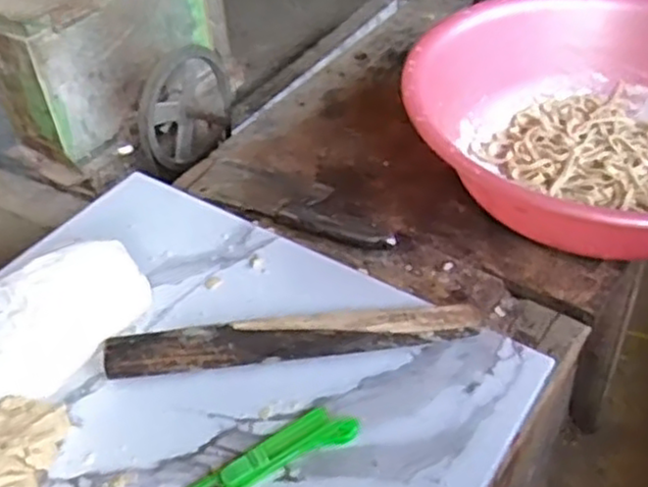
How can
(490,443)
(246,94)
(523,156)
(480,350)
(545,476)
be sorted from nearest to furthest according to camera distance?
(490,443)
(480,350)
(523,156)
(545,476)
(246,94)

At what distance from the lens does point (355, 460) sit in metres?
0.543

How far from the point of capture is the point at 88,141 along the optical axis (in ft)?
3.715

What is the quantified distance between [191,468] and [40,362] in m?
0.157

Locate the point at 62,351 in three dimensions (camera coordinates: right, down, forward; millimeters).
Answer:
(-213, 88, 608)

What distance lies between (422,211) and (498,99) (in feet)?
0.622

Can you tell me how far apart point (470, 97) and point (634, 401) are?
95.4 centimetres

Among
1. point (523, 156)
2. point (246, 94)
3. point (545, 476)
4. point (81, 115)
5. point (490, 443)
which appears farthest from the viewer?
point (246, 94)

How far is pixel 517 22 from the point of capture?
2.659 ft

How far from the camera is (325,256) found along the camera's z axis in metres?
0.704

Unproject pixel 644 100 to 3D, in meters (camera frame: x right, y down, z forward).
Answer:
(0.380, -0.169, 0.839)

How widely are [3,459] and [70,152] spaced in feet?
2.145

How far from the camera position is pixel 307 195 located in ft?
2.576

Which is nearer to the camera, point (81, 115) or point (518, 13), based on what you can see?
point (518, 13)

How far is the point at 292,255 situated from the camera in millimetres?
707

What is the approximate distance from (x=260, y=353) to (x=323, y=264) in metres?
0.136

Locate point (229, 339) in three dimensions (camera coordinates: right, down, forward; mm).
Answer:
(-75, 76, 593)

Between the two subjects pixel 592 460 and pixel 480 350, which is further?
pixel 592 460

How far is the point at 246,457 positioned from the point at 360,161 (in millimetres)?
375

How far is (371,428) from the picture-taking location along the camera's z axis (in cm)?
55.8

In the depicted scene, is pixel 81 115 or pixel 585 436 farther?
pixel 585 436

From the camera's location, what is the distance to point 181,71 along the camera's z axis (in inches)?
44.51

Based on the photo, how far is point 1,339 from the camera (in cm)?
59.1
